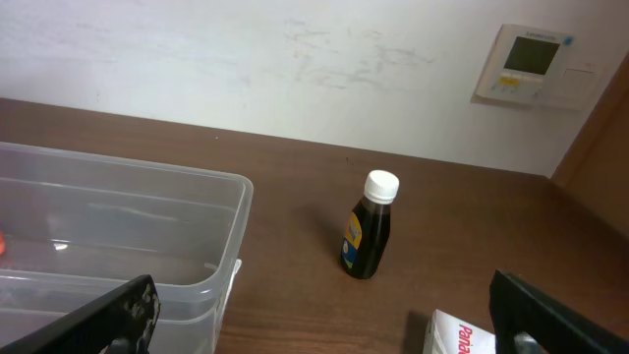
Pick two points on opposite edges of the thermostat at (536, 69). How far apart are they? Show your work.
Real size ~ 13.2 cm
Opposite edges: (531, 103), (544, 30)
Size in pixels = sqrt((544 - 531)**2 + (103 - 30)**2) = 74 px
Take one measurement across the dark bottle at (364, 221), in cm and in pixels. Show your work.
Real size ~ 4.0 cm
Opposite edges: (350, 217), (389, 230)
Size in pixels = sqrt((389 - 350)**2 + (230 - 217)**2) = 41 px
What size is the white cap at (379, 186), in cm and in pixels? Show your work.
Real size ~ 2.9 cm
Opposite edges: (365, 182), (396, 192)
Size in pixels = sqrt((396 - 365)**2 + (192 - 182)**2) = 33 px
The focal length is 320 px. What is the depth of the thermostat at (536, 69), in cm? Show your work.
Distance = focal length * real size / size in pixels = 320 * 13.2 / 74 = 57.1 cm
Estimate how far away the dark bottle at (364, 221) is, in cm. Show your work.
Distance = focal length * real size / size in pixels = 320 * 4.0 / 41 = 31.2 cm
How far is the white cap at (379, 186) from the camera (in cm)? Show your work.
Distance = focal length * real size / size in pixels = 320 * 2.9 / 33 = 28.1 cm
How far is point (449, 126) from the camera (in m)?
0.643
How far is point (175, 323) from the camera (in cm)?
19.2
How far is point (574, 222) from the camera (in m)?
0.544
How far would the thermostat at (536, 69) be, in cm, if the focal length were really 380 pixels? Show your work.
Distance = focal length * real size / size in pixels = 380 * 13.2 / 74 = 67.8 cm
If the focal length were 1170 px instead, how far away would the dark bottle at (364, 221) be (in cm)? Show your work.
Distance = focal length * real size / size in pixels = 1170 * 4.0 / 41 = 114.1 cm
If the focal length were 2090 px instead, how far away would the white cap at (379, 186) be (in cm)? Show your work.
Distance = focal length * real size / size in pixels = 2090 * 2.9 / 33 = 183.7 cm
